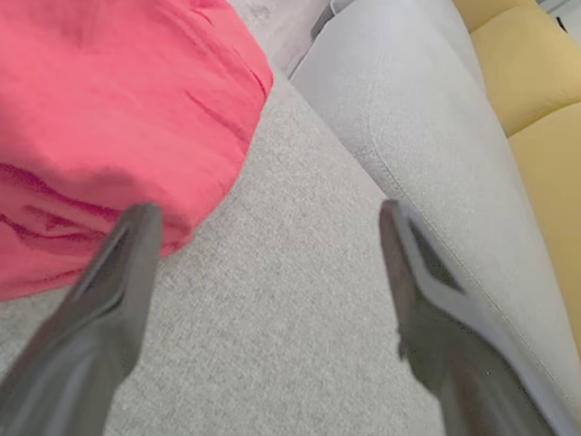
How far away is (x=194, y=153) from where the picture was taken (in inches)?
7.89

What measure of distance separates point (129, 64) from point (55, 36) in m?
0.04

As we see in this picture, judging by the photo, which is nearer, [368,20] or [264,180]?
[264,180]

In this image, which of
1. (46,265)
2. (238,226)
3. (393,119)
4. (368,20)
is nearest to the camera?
(46,265)

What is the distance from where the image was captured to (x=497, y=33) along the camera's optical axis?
7.980 ft

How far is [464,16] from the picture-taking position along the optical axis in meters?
2.65

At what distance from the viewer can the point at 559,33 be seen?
2122mm

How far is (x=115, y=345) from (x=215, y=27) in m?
0.18

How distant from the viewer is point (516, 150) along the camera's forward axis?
1602 mm

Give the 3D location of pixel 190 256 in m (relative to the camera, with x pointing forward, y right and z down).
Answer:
(0.222, -0.040, 0.015)

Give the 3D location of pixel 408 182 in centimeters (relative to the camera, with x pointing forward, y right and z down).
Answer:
(66.3, 14.1, -4.3)

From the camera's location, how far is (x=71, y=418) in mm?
68

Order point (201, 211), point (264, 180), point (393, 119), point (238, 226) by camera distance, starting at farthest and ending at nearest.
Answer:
point (393, 119) → point (264, 180) → point (238, 226) → point (201, 211)

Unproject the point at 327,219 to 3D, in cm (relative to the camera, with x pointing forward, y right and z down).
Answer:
(33.2, 2.2, 0.1)

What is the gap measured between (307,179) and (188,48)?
139mm

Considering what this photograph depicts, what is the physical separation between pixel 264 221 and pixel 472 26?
272.1 centimetres

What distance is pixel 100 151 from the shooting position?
14.5 centimetres

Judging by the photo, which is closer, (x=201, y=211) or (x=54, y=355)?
(x=54, y=355)

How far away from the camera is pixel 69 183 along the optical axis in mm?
136

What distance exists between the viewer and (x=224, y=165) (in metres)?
0.22

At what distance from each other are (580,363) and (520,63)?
1.46 metres

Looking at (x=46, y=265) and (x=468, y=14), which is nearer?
(x=46, y=265)

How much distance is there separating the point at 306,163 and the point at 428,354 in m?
0.27
